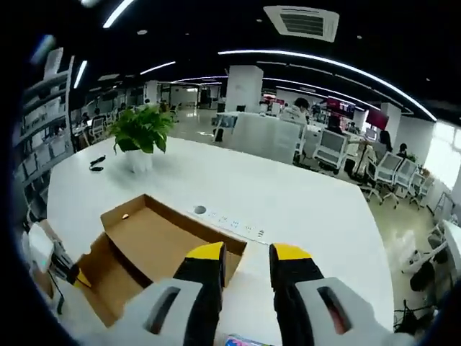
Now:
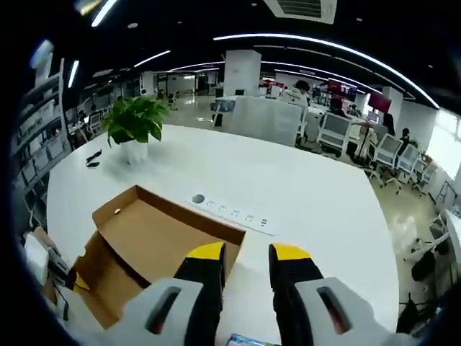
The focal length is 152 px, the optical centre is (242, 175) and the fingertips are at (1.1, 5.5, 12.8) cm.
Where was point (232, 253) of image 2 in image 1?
[233, 262]
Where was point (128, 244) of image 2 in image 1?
[135, 245]
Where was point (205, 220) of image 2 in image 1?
[206, 230]
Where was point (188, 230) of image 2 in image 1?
[191, 238]
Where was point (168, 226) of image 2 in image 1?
[172, 234]
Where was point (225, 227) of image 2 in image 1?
[225, 237]
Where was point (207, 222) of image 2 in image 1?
[208, 231]
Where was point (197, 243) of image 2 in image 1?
[196, 244]
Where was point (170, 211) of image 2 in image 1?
[174, 220]
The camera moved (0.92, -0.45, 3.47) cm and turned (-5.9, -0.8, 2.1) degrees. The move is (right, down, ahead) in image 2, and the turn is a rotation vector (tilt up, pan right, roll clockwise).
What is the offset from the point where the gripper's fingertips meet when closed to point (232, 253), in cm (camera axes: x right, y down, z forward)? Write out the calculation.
Match in image 1: (233, 262)
Lens distortion: too large to triangulate
Estimated depth ≈ 25.3 cm
Right of the camera ≈ -1.8 cm
Down from the camera ≈ 14.5 cm
Offset = (right, down, depth) - fingertips = (-1.8, 14.5, 25.3) - (1.1, 5.5, 12.8) = (-2.9, 9.0, 12.5) cm
If I closed now, would that point be between the fingertips? no
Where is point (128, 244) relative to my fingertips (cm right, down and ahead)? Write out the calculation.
Match in image 1: (135, 245)
Lens distortion: too large to triangulate
Estimated depth ≈ 21.2 cm
Right of the camera ≈ -22.3 cm
Down from the camera ≈ 13.4 cm
Offset = (right, down, depth) - fingertips = (-22.3, 13.4, 21.2) - (1.1, 5.5, 12.8) = (-23.4, 7.9, 8.4) cm
If I closed now, would that point be between the fingertips? no
